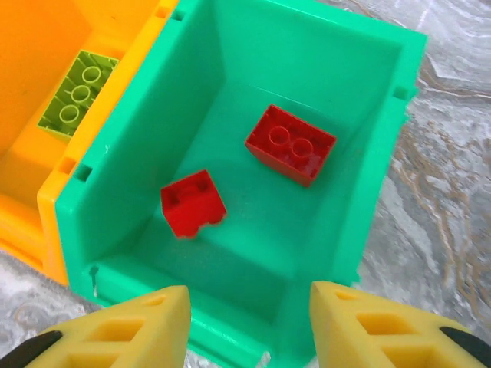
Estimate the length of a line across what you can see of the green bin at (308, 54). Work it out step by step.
Actual size ≈ 12.9 cm
Edge pixels: (84, 126), (372, 216)
Size in the image = √((372 − 84)² + (216 − 126)²) = 302 px
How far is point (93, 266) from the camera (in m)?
0.146
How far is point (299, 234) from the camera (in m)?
0.189
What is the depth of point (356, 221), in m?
0.117
